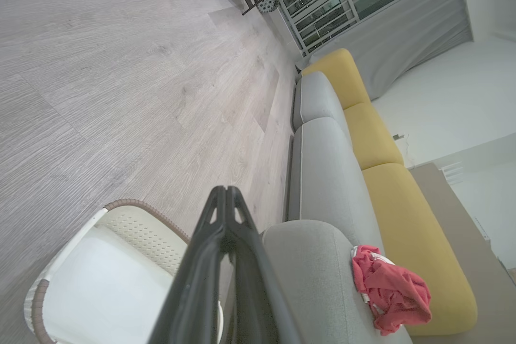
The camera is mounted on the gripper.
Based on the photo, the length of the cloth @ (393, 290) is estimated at 20.7cm.
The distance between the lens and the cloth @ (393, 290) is 52.3cm.
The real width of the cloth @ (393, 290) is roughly 13.0cm.
